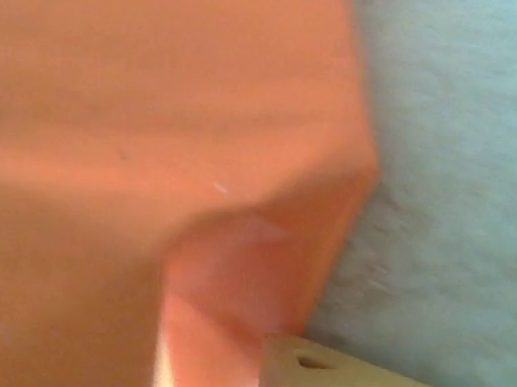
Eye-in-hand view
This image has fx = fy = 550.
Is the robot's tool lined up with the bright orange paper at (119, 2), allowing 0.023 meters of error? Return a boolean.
False
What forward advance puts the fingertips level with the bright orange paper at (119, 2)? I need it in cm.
The bright orange paper at (119, 2) is 3.2 centimeters ahead.
